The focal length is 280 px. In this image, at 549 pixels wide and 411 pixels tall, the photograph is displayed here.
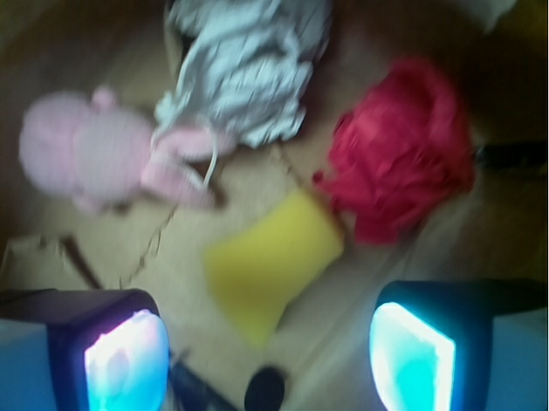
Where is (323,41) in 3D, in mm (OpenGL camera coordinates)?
(26, 69, -112)

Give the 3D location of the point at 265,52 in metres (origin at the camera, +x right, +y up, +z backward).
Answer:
(0.001, 0.047, -0.083)

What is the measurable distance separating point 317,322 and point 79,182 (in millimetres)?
118

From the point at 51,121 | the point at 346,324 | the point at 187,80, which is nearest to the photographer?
the point at 187,80

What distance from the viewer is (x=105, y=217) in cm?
14.2

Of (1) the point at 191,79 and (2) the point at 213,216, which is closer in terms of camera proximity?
(1) the point at 191,79

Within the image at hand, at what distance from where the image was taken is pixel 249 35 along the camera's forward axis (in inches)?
3.04

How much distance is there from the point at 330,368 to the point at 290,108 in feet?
0.38

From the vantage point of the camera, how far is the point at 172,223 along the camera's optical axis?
0.451 ft

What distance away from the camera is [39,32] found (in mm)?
114

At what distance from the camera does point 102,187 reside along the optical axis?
10.5 centimetres

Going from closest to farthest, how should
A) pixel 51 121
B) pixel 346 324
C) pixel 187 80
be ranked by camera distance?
1. pixel 187 80
2. pixel 51 121
3. pixel 346 324

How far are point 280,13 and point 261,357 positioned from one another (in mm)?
137

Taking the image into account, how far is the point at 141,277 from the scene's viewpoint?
0.455 ft

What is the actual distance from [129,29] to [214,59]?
89 mm

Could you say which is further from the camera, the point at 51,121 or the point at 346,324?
the point at 346,324

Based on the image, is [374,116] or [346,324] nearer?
[374,116]

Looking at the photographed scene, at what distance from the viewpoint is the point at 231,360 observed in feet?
0.44

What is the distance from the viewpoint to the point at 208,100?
0.09 metres

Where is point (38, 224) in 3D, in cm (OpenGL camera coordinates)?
(-12.1, -0.8, -14.6)

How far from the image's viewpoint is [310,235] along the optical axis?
9.5cm

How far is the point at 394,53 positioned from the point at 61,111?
0.14m
